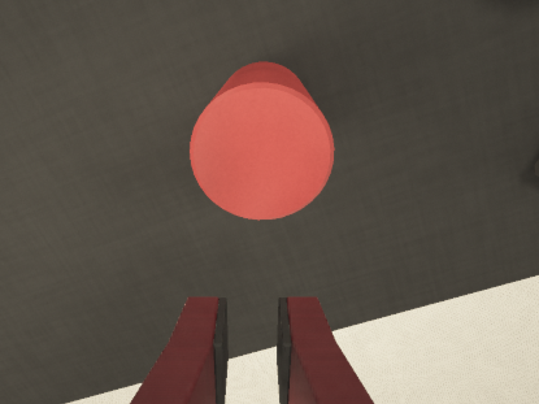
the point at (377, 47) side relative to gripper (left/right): right
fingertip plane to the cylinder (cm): 2
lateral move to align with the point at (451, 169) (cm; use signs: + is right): 10
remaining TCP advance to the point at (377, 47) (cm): 10
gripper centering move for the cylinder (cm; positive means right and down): [0, -5]
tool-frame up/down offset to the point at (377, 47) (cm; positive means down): -7
